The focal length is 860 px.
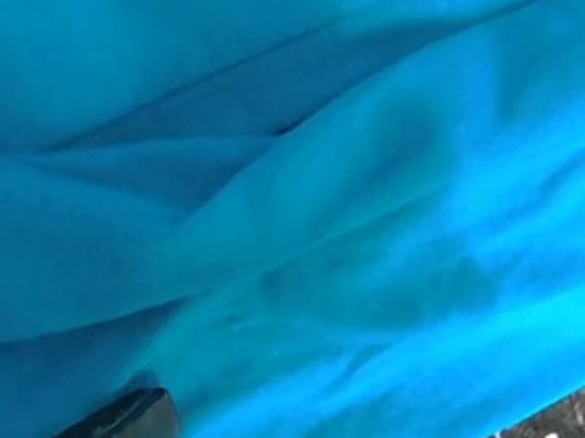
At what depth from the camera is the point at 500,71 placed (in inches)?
5.12

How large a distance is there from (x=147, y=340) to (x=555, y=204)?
8.1 cm

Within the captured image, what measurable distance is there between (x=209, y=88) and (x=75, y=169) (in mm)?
22

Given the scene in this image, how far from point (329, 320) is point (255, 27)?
0.053 m

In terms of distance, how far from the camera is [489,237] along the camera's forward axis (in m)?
0.160

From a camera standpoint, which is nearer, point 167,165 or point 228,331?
point 167,165

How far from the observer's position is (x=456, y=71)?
0.423 ft

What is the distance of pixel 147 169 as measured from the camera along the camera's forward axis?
0.411 feet

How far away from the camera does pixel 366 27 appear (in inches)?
5.12

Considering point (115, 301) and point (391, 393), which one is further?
point (391, 393)

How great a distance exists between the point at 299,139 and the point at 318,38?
0.052 ft

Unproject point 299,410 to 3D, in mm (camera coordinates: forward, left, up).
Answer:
(162, -1, -37)

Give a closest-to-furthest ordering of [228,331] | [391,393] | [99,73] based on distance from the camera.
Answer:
1. [99,73]
2. [228,331]
3. [391,393]

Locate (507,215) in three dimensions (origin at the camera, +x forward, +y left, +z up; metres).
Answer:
(0.159, -0.041, 0.001)

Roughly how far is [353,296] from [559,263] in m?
0.046

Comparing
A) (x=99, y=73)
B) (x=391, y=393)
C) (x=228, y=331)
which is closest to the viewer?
(x=99, y=73)

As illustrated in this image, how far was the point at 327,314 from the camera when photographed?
5.92 inches

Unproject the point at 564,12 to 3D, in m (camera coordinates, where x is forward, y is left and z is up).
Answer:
(0.132, -0.042, 0.032)

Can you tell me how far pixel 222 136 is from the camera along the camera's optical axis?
0.128 metres

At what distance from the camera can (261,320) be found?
14.8 cm

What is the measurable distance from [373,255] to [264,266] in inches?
0.98

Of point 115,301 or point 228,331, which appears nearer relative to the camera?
point 115,301

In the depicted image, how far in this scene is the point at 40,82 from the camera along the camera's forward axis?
0.119 m
